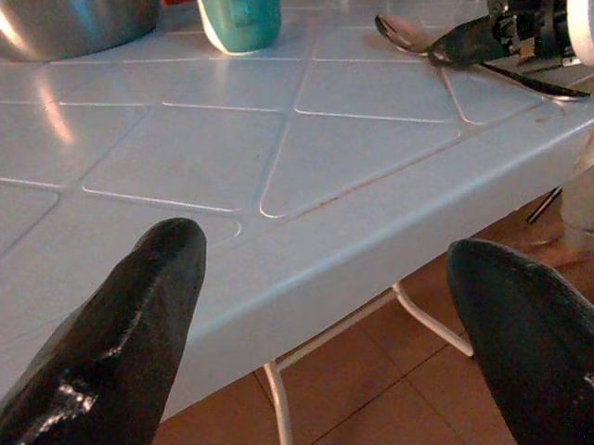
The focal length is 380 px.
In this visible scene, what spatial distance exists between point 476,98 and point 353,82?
0.283 ft

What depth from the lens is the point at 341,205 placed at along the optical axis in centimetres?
17.1

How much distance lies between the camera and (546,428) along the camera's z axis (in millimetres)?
65

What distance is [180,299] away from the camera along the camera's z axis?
8.2 cm

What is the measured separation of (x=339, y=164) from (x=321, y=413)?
2.376 ft

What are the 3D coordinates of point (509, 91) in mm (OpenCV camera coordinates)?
(136, -88, 243)

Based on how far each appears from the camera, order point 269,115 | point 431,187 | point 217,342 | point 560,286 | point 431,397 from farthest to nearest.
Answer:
point 431,397
point 269,115
point 431,187
point 217,342
point 560,286

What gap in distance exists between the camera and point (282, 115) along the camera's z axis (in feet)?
0.804

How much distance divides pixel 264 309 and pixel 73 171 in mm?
154

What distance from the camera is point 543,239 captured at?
1003 mm

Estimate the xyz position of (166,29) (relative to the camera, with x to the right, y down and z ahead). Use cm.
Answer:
(-17.1, -25.0, 47.1)

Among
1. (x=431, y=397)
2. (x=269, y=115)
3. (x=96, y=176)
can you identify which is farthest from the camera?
(x=431, y=397)

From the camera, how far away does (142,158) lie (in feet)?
0.719

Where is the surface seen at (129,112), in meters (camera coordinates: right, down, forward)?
(-0.127, -0.084, 0.275)

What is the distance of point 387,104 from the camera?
0.795ft

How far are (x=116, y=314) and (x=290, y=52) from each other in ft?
1.094

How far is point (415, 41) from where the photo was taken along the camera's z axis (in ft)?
0.989

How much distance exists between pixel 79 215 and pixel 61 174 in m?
0.051

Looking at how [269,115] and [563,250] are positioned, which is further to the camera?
[563,250]

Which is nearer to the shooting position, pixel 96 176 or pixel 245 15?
pixel 96 176

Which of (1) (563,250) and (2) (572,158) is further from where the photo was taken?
(1) (563,250)

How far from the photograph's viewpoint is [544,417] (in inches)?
2.56

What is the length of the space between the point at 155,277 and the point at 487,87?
0.841ft
